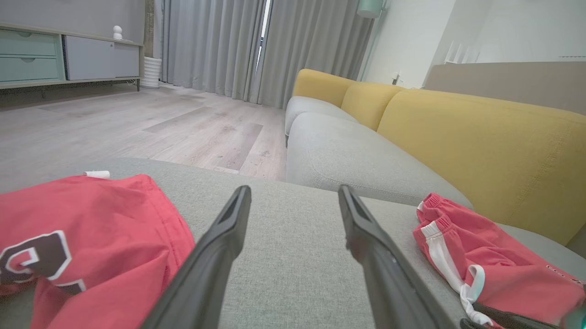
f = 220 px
distance the point at 301,301 and the point at 77,21
In metres, please. No need to be exact. Reply in plain English.
From the point at 301,301 to the point at 77,21 it is 2.9 m.
The point at 100,241 or the point at 301,301: which one is farther away from the camera? Reply in plain English.
Measured from the camera, the farther of the point at 100,241 and the point at 301,301 is the point at 301,301.
Please determine how far apart the point at 433,80 and the point at 117,92 are. In metres, please. No need to be exact. Reply in plain English.
The distance separating the point at 433,80 and the point at 117,92 is roughly 2.8 m.
I'd like to know the distance between the point at 131,142 and the point at 100,241. In metres, please. No need to be exact. Reply in plain English.
A string stretched from the point at 131,142 to the point at 100,241 would measure 1.4 m.
